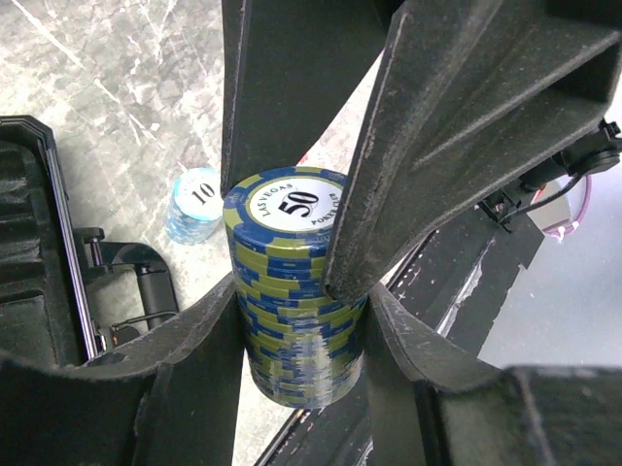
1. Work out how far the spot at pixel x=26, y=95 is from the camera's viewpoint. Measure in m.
0.34m
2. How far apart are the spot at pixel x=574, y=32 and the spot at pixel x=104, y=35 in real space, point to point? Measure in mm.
406mm
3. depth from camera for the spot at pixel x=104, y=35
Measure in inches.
15in
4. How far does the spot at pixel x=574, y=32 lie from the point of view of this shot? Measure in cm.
8cm
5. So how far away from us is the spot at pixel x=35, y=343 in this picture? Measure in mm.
284mm
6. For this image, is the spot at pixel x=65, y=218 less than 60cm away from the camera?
yep
